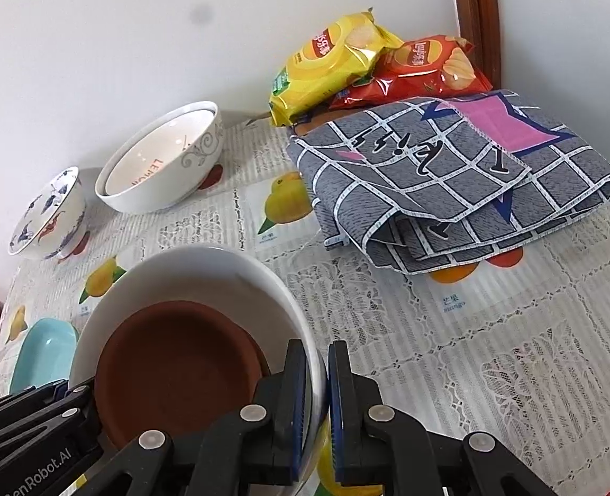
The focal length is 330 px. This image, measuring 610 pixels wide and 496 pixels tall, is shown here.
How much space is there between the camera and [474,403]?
16.5 centimetres

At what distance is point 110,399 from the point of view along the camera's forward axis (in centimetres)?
10.3

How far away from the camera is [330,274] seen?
0.254m

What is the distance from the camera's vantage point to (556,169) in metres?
0.208

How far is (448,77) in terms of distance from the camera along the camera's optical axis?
303 mm

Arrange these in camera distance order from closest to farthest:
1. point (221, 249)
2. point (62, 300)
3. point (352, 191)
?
point (221, 249), point (352, 191), point (62, 300)

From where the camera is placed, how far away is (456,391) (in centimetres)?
17.4

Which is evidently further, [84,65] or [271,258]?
[84,65]

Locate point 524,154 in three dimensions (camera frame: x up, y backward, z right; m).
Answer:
(0.085, -0.232, 0.191)

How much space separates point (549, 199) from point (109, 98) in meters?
0.581

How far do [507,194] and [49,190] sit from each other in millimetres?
667

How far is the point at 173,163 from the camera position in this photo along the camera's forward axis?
32.1 cm

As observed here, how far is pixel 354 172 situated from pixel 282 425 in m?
0.195

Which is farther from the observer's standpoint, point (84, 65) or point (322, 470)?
point (84, 65)

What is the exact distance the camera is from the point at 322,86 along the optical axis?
0.350 m

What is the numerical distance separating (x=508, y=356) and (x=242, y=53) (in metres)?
0.495

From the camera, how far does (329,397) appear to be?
0.088 meters

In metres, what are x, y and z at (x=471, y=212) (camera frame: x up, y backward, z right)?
(0.029, -0.226, 0.127)

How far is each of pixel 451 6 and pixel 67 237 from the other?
0.718 metres

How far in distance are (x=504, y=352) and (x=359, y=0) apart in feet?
1.639

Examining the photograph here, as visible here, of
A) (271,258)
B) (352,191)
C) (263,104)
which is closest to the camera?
(352,191)

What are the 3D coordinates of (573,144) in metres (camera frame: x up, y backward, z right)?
(0.098, -0.207, 0.237)

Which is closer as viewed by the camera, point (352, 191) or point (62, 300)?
point (352, 191)
